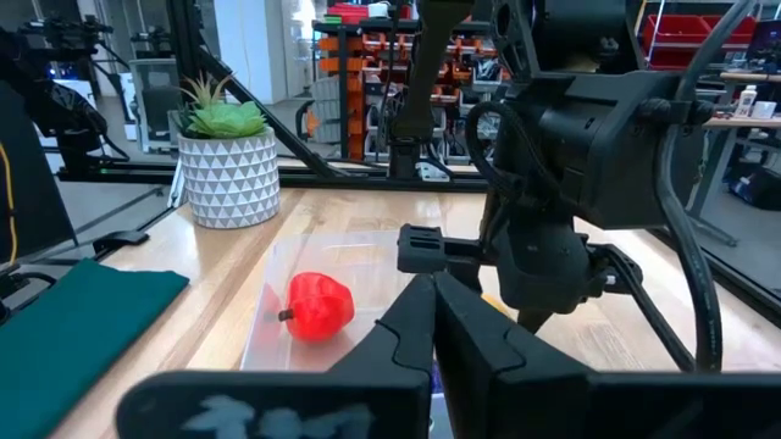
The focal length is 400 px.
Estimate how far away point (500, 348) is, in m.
0.064
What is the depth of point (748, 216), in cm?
306.3
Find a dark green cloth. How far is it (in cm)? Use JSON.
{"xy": [66, 337], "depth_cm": 32.9}
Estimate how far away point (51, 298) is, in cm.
37.1
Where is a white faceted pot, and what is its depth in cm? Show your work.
Pixel: (228, 166)
Endpoints: (185, 184), (277, 175)
Span in the image = sqrt((277 - 185)^2 + (184 - 175)^2) = 92 px
Real span ≈ 12.5 cm
Depth = focal length * real span / span in the image = 400 * 12.5 / 92 = 54.3 cm
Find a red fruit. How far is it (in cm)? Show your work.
Pixel: (319, 312)
Endpoints: (308, 340), (329, 276)
Span in the image = sqrt((329 - 308)^2 + (340 - 276)^2) = 67 px
Real span ≈ 5.6 cm
Depth = focal length * real span / span in the image = 400 * 5.6 / 67 = 33.4 cm
